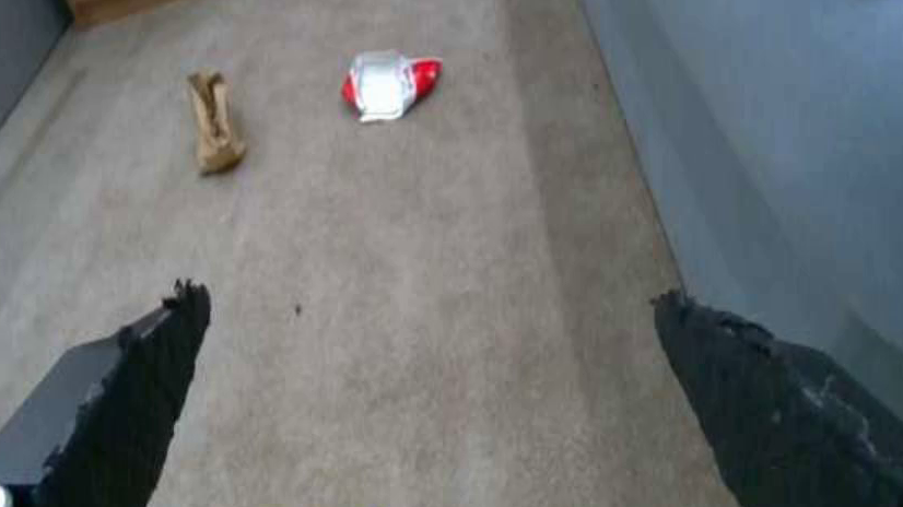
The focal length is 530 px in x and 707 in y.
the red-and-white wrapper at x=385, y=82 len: 14.8 cm
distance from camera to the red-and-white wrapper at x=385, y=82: 82.1 cm
